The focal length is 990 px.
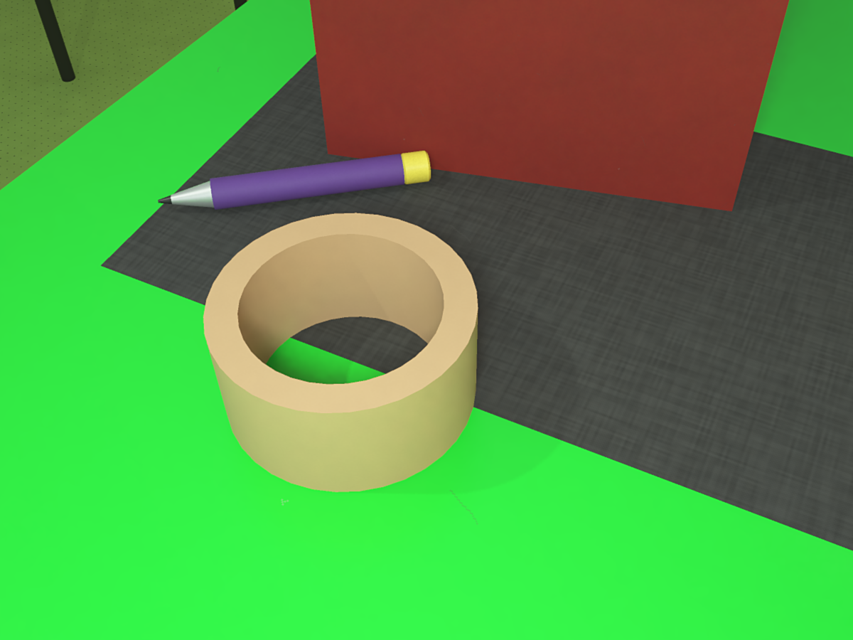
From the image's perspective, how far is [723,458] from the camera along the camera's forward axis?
37.2 centimetres

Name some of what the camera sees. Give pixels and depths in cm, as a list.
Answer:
- marker (306,181): 46.8 cm

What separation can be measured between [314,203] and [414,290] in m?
0.102

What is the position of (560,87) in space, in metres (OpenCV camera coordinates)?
(0.060, -0.104, 0.440)

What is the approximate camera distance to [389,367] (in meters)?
0.406

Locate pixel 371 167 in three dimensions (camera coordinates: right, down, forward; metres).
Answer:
(-0.026, -0.073, 0.472)

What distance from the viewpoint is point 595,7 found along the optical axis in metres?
0.408

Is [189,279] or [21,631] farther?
[189,279]

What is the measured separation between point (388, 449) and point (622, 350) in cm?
11.6

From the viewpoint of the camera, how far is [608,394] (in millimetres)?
394

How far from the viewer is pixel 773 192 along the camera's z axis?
475 mm

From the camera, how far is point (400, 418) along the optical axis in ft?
1.119

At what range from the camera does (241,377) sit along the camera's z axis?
0.342 metres

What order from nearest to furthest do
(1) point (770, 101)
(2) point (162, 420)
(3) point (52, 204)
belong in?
1. (2) point (162, 420)
2. (3) point (52, 204)
3. (1) point (770, 101)

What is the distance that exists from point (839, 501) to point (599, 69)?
202 millimetres

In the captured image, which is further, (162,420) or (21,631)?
(162,420)

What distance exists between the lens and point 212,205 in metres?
0.469

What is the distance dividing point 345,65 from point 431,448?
19.5cm
